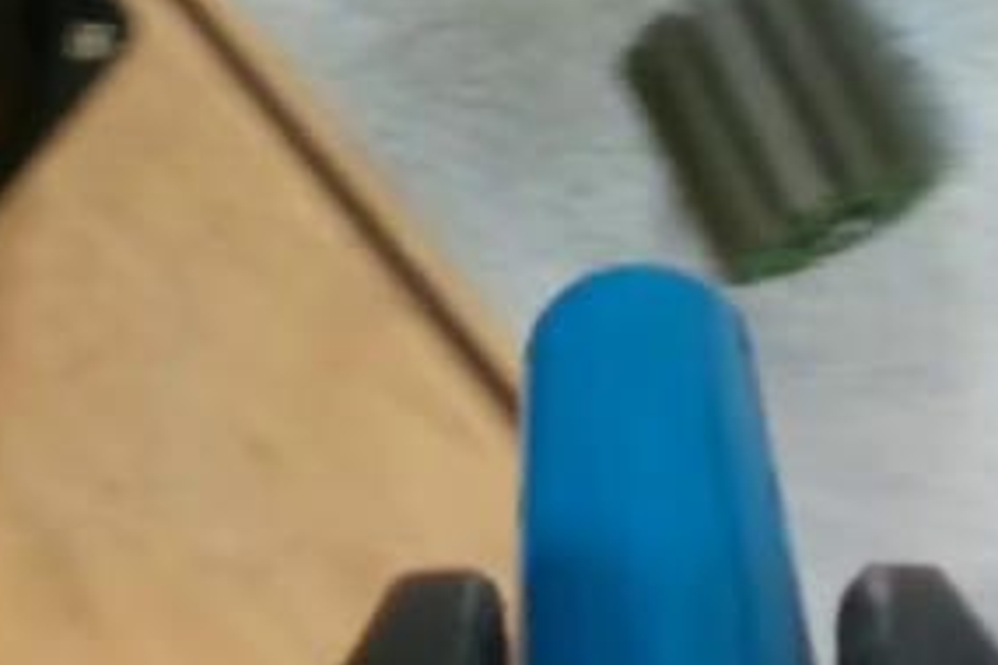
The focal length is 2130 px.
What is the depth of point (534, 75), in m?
0.39
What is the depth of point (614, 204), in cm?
38.1
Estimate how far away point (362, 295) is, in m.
0.41
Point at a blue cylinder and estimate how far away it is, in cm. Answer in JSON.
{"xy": [660, 540], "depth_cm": 11.9}
